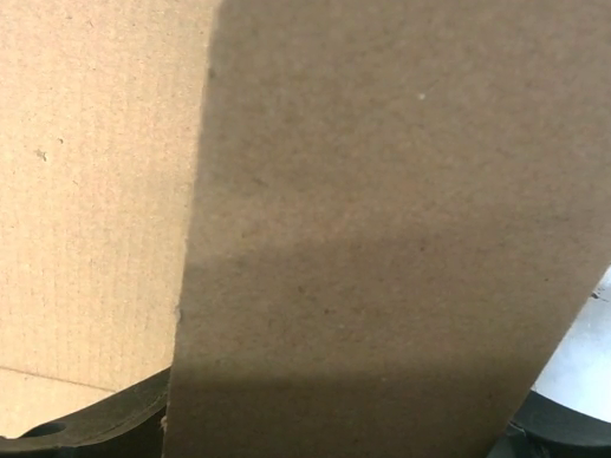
- What's the horizontal offset of the cardboard at (430, 169) from the tool tip in this view?
- 15 mm right
